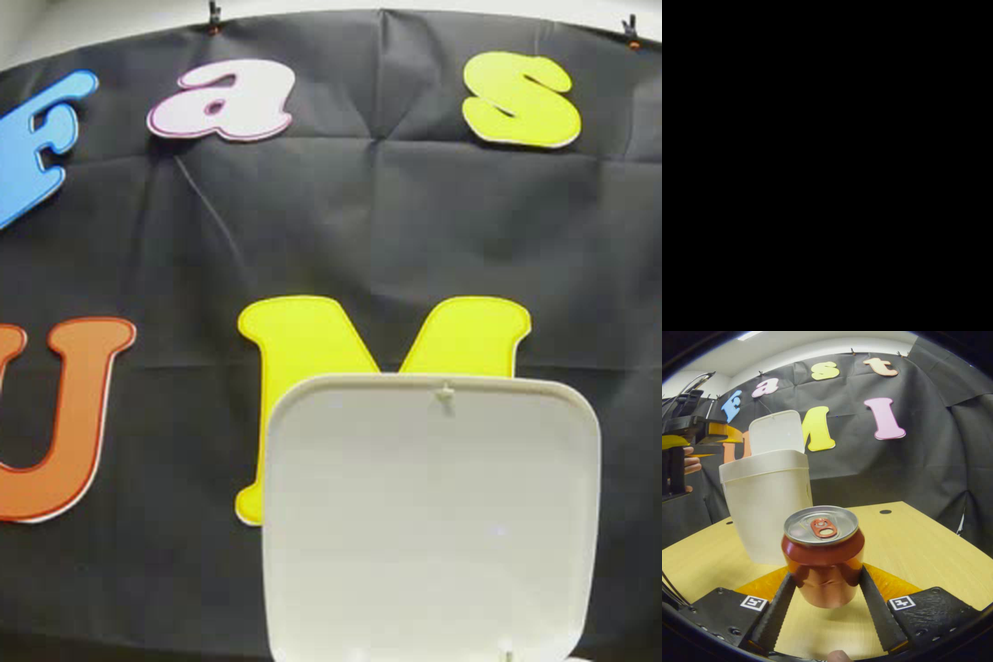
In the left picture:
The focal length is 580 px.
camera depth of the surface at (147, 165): 74 cm
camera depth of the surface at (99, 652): 50 cm
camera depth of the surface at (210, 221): 70 cm
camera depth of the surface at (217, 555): 54 cm
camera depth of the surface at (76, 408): 61 cm
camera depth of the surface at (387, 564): 25 cm
